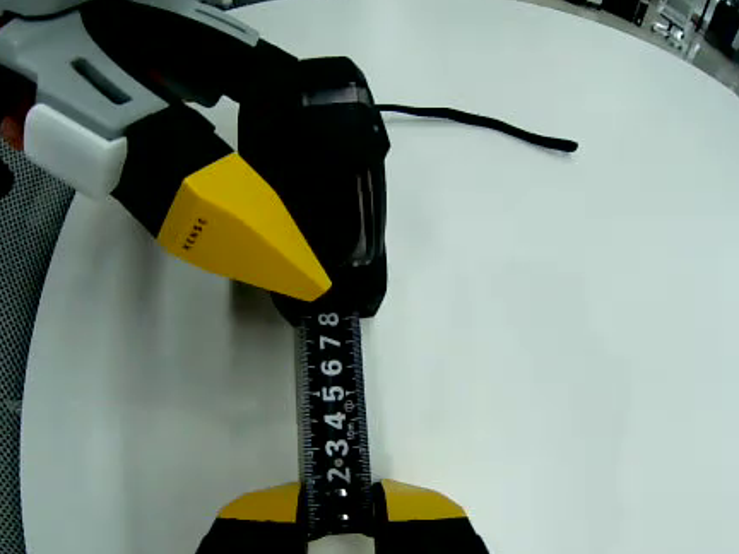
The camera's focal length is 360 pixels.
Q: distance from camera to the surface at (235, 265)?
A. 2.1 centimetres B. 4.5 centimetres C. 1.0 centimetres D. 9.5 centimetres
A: D
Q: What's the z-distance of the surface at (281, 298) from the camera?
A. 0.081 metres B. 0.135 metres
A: B
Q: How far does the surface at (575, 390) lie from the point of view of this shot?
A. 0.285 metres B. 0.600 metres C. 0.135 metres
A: C
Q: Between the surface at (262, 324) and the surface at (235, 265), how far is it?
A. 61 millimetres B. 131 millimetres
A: A
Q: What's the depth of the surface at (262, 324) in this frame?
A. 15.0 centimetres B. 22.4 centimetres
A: A
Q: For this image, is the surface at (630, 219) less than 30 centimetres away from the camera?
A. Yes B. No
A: A
